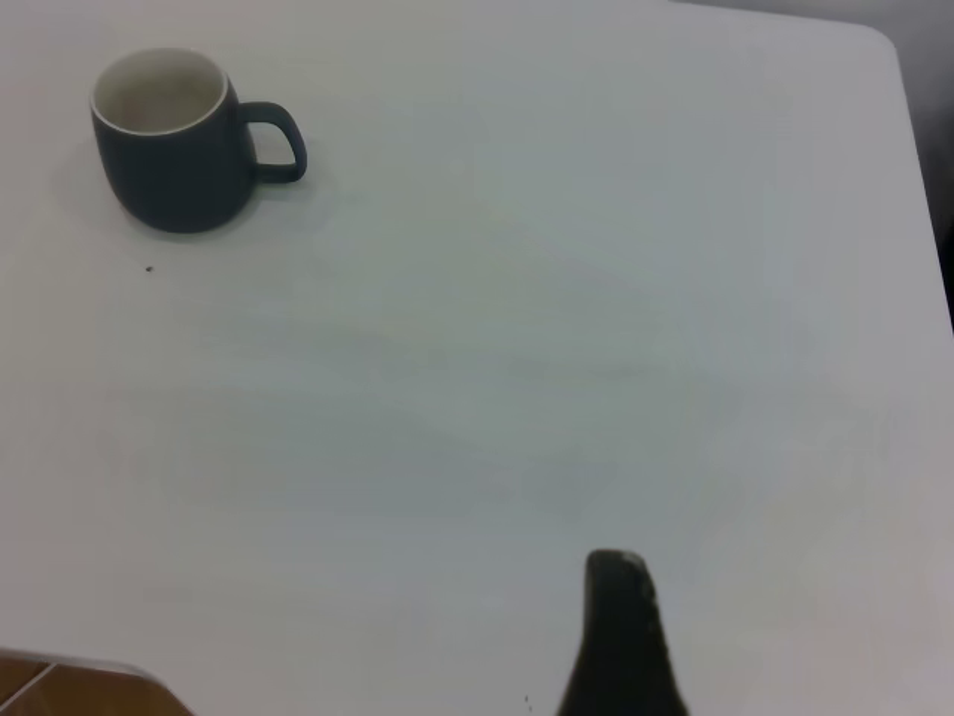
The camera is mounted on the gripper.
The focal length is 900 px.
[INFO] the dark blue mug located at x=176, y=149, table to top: 10.0 cm
